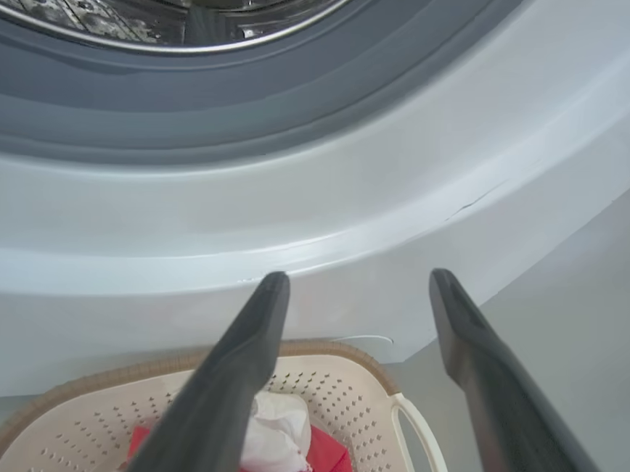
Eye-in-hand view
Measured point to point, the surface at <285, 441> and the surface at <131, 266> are 8 inches apart.
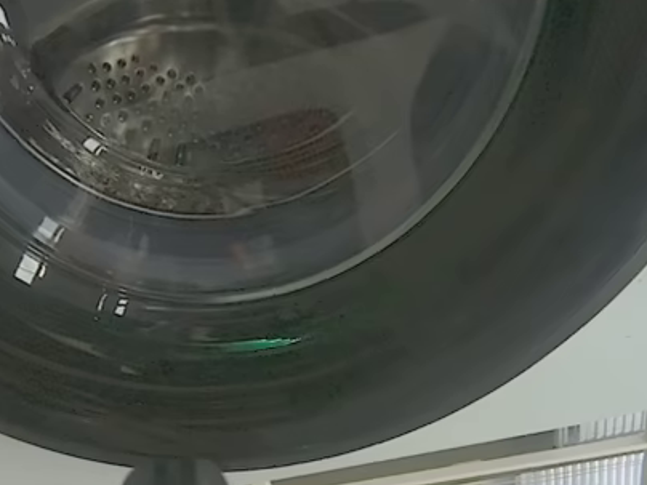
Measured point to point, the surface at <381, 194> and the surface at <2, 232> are 8 inches apart.
